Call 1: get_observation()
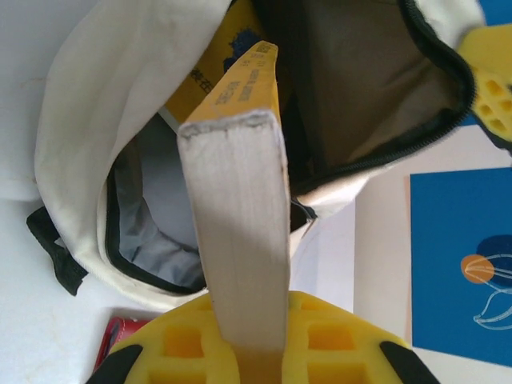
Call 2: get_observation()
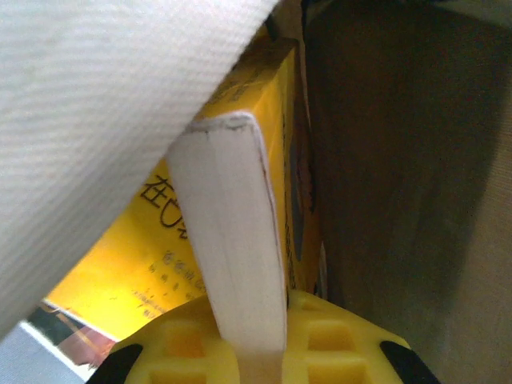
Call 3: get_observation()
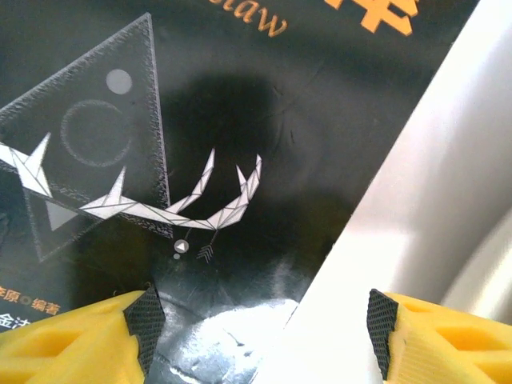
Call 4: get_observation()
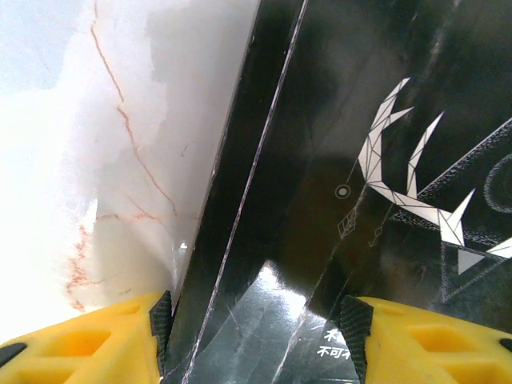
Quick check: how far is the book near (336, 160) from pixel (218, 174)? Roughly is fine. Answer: 3 cm
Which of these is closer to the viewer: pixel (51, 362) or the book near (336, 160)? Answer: pixel (51, 362)
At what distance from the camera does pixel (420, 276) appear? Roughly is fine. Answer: 10 cm
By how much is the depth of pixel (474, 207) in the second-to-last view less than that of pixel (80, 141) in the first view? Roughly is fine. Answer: 14 cm
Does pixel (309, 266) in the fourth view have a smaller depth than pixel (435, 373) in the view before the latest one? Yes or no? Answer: no
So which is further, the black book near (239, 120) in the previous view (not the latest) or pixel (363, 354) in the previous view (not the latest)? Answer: pixel (363, 354) in the previous view (not the latest)
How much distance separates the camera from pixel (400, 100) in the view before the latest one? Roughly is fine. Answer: 10 cm
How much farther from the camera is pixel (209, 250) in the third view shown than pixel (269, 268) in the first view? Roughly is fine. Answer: 4 cm
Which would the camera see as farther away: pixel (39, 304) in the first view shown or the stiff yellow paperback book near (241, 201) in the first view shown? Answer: pixel (39, 304) in the first view shown
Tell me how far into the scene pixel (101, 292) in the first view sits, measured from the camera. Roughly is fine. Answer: 26 cm
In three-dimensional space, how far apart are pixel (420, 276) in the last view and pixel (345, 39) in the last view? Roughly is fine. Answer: 7 cm
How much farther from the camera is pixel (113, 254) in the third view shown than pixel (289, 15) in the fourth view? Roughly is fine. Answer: 2 cm
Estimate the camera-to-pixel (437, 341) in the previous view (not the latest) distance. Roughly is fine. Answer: 6 cm
